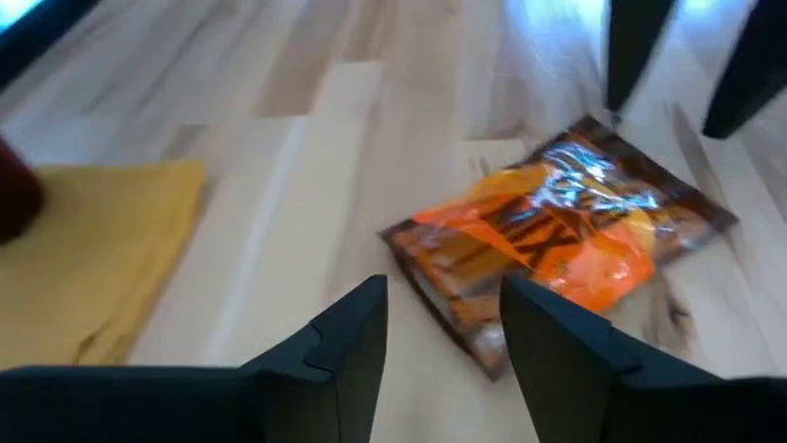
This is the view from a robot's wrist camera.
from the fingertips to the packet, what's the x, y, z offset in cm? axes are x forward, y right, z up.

4.6, 6.2, 2.2

